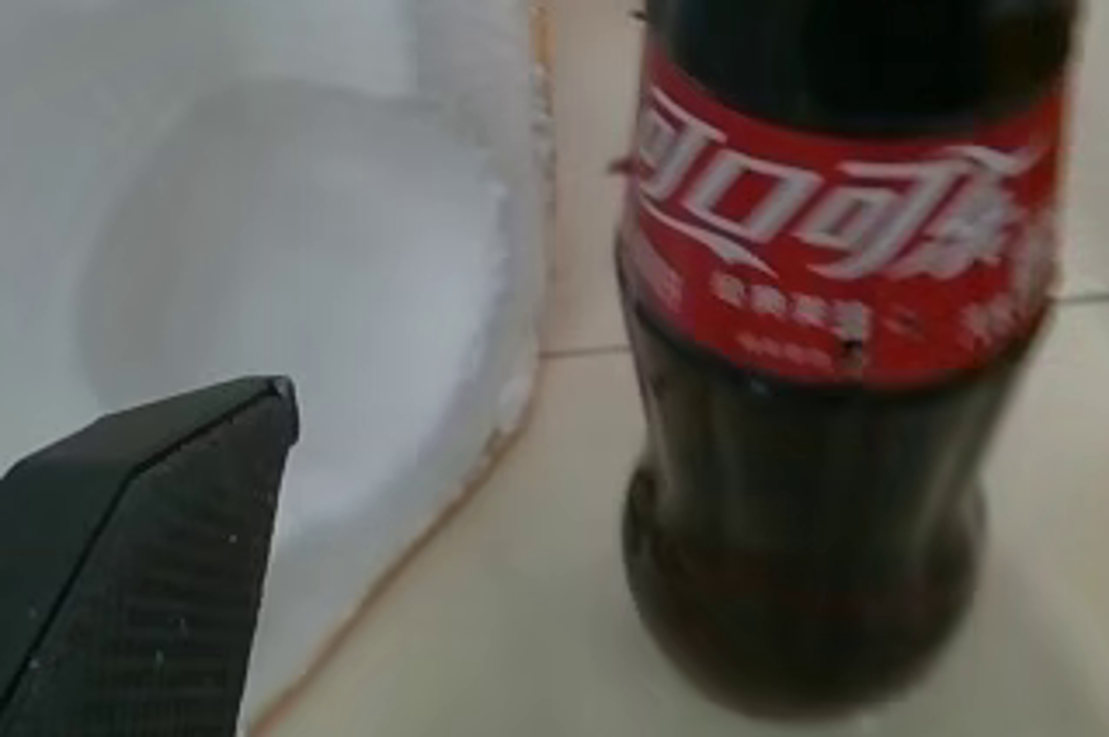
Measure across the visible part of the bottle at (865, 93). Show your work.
Real size ≈ 4.8 cm
Opposite edges: (643, 76), (1066, 110)
Apparent size = √((1066 − 643)² + (110 − 76)²) = 424 px
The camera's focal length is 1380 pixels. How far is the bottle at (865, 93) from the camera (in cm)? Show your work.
Distance = focal length × real size / apparent size = 1380 × 4.8 / 424 = 15.6 cm
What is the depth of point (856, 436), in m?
0.171
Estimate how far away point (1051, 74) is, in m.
0.154
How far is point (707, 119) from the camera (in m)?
0.151
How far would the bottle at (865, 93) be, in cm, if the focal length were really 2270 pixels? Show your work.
Distance = focal length × real size / apparent size = 2270 × 4.8 / 424 = 25.7 cm
